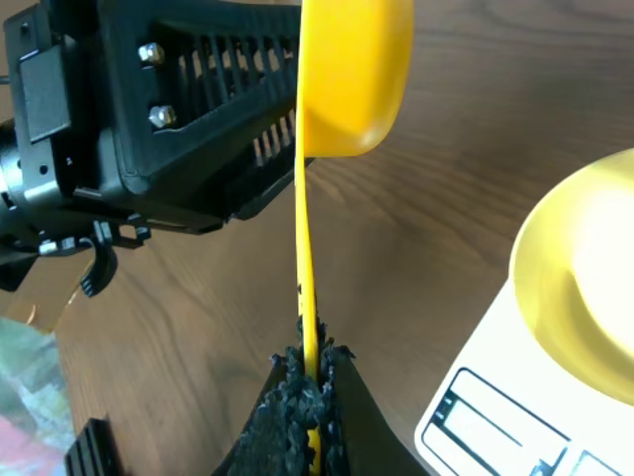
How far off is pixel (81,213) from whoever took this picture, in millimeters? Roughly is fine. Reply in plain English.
Pixel (81,213) appears at a camera distance of 137mm.
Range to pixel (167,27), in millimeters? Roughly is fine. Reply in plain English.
The depth of pixel (167,27) is 130mm.
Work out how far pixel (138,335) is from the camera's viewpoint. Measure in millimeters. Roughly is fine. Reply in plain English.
As far as I can tell, pixel (138,335) is 579mm from the camera.
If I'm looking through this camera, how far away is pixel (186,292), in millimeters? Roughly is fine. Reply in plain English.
The camera is separated from pixel (186,292) by 547mm.
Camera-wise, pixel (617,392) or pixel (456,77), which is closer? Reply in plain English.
Between pixel (617,392) and pixel (456,77), the lens is nearest to pixel (617,392).
